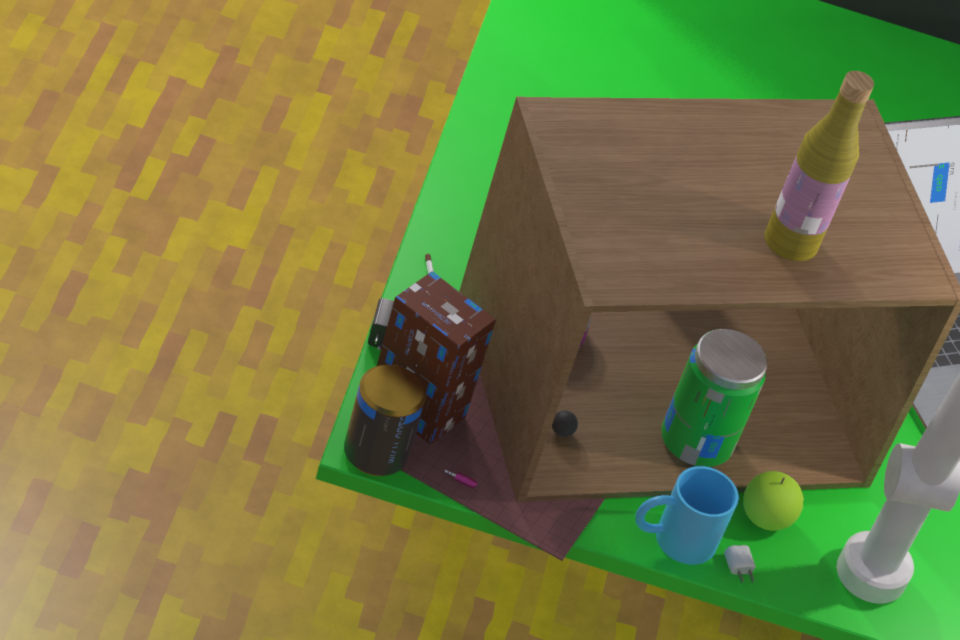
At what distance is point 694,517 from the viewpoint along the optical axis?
2630 mm

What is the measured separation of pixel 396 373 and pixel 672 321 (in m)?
0.437

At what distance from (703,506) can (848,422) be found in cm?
24.4

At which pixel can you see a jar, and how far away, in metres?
[714, 397], 2.683 metres

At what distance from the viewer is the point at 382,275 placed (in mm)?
4196

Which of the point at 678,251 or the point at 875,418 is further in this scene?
the point at 875,418

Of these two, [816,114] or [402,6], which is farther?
[402,6]

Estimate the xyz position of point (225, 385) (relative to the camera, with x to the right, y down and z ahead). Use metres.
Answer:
(-0.415, 0.107, 3.949)

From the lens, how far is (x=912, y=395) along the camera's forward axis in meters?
2.701

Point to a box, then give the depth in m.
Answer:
(438, 349), 2.629 m

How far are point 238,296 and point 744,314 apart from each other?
53.08 inches

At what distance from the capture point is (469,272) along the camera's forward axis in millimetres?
2844

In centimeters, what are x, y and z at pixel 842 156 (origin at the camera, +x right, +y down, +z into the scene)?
(37.0, -16.7, 247.3)

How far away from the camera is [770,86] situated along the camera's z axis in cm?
329.1

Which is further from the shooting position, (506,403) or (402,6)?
(402,6)

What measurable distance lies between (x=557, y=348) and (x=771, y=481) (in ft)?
1.090

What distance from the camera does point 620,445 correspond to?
2.769m

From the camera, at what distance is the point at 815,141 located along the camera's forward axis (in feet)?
8.127

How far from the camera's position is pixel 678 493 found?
263.7 centimetres
